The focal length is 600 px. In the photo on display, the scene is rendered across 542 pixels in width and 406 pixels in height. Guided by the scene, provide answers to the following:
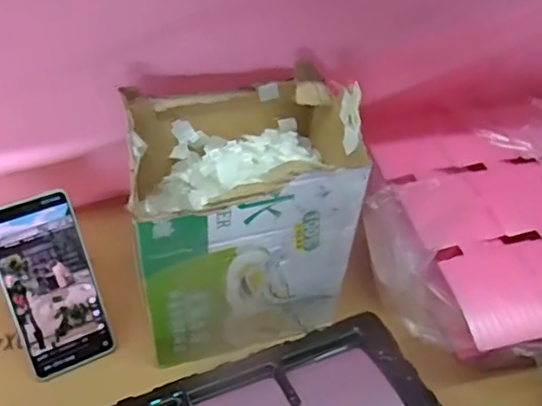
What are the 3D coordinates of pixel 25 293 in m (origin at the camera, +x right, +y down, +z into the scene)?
(-0.224, 0.083, 0.535)

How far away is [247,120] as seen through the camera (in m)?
0.566

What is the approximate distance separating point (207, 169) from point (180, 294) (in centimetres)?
11.9

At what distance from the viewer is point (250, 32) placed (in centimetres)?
81.4

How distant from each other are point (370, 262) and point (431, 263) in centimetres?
7.1

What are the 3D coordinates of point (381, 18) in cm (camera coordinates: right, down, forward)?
(13.9, -23.1, 75.4)

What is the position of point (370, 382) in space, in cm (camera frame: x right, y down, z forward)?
(8.1, 14.7, 49.4)

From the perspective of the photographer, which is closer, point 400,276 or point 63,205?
point 63,205

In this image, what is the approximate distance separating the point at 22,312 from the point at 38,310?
0.014 m

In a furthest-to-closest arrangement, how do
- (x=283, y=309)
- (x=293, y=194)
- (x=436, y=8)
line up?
(x=436, y=8)
(x=283, y=309)
(x=293, y=194)

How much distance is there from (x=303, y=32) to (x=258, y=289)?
0.420 metres

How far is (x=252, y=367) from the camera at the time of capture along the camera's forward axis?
0.498 m

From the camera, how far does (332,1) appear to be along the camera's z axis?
78.2 cm

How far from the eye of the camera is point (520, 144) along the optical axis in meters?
0.684

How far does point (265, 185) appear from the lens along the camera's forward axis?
1.478 ft

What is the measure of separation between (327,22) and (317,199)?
1.319 feet

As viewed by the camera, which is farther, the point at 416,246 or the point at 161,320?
the point at 416,246

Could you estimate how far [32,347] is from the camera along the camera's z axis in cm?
54.4

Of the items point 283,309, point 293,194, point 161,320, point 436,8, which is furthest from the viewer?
point 436,8

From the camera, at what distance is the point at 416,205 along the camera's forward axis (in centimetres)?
61.2

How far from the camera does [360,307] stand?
62.3 cm

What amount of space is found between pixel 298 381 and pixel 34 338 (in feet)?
0.814
